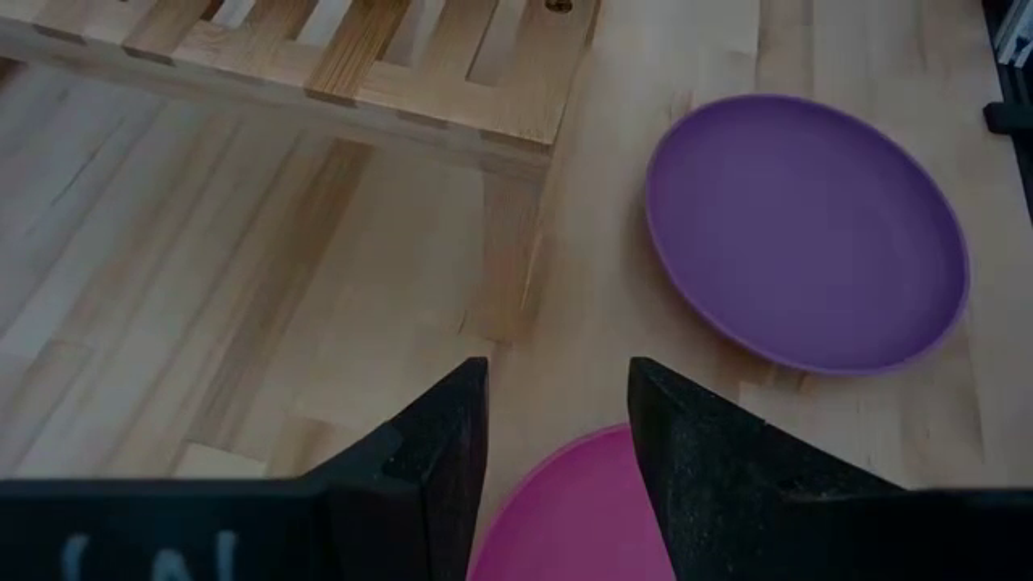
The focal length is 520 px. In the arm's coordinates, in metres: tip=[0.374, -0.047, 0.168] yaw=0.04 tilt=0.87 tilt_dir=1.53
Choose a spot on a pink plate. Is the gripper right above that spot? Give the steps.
Pink plate: pixel (575, 531)
Where the gripper would land: (514, 502)
Offset right in the image ≈ 0.032 m
Offset up in the image ≈ -0.011 m
Image right, in the arm's axes = (cos(yaw), sin(yaw)) = (cos(0.04), sin(0.04)) = (0.999, 0.040)
Image up, in the arm's axes = (-sin(yaw), cos(yaw)) = (-0.040, 0.999)
Move = offset right · image right + offset up · image up = 0.032 · (0.999, 0.040) + (-0.011) · (-0.040, 0.999) = (0.032, -0.010) m
Target = tip + move = (0.374, -0.047) + (0.032, -0.010) = (0.406, -0.057) m
Length of the move = √(0.032² + (-0.010)²) = 0.034 m
Lined up (within 0.02 m)? 0.034 ≥ 0.02, so no
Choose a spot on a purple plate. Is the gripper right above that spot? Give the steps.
Purple plate: pixel (809, 239)
Where the gripper would land: (514, 502)
Offset right in the image ≈ 0.192 m
Offset up in the image ≈ 0.160 m
Image right, in the arm's axes = (cos(yaw), sin(yaw)) = (cos(0.04), sin(0.04)) = (0.999, 0.040)
Image up, in the arm's axes = (-sin(yaw), cos(yaw)) = (-0.040, 0.999)
Move = offset right · image right + offset up · image up = 0.192 · (0.999, 0.040) + 0.160 · (-0.040, 0.999) = (0.185, 0.168) m
Target = tip + move = (0.374, -0.047) + (0.185, 0.168) = (0.559, 0.121) m
Length of the move = √(0.185² + 0.168²) = 0.250 m
Lined up (within 0.02 m)? 0.250 ≥ 0.02, so no
